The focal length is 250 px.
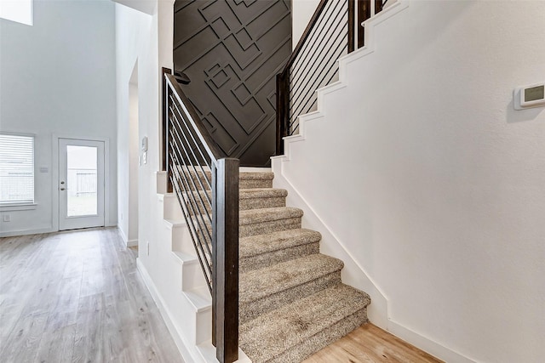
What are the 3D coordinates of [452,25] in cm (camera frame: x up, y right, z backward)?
(89, 102, -140)

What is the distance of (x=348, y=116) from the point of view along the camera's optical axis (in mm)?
1962

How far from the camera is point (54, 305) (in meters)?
2.18

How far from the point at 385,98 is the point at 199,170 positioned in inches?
67.7

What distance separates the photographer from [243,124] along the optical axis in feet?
11.7

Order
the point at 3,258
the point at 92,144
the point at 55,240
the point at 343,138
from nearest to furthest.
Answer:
the point at 343,138 → the point at 3,258 → the point at 55,240 → the point at 92,144

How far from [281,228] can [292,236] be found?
21 cm

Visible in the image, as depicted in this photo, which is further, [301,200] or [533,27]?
[301,200]

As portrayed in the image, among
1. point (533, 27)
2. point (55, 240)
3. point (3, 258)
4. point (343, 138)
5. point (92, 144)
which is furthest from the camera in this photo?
point (92, 144)

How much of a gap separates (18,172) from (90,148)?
1.30 metres

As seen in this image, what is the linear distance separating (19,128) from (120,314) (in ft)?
17.0

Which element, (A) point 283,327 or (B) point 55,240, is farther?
(B) point 55,240

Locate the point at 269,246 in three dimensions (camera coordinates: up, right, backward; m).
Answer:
(-0.49, -0.02, -1.86)

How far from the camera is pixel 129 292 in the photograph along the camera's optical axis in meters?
2.44

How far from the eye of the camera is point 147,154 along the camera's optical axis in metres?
2.49

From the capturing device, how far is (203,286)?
1.58 m

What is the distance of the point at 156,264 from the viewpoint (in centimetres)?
222

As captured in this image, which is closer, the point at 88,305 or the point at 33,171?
the point at 88,305

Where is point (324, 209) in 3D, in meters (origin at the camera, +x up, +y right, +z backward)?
(-0.25, 0.45, -2.17)

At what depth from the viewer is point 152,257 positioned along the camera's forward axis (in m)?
2.34

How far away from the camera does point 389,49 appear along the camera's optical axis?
5.57ft

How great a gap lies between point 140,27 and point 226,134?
152 cm

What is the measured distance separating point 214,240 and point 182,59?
2.70 m
